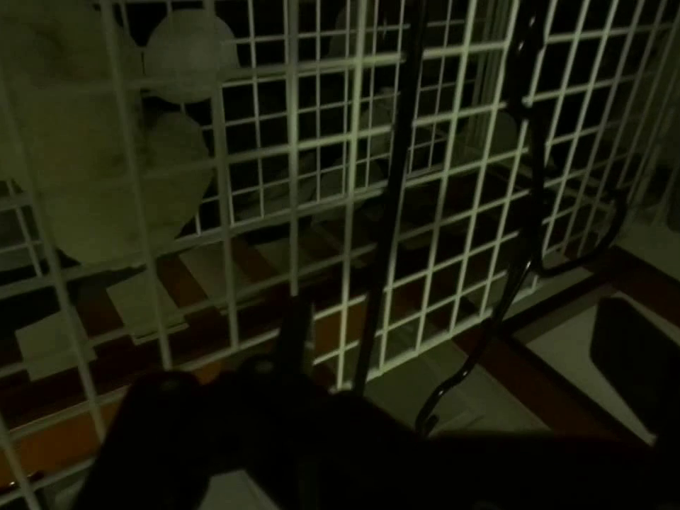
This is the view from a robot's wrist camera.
pixel column 32, row 135 z-depth - 24.9 centimetres
camera distance difference pixel column 427, row 348 vs pixel column 98, row 103 - 5.0 centimetres
foreground pick, pixel column 16, row 202 vs pixel column 40, row 22 - Pixel column 16, row 202
more distant: pixel column 15, row 409 or pixel column 149, row 121 - Pixel column 15, row 409
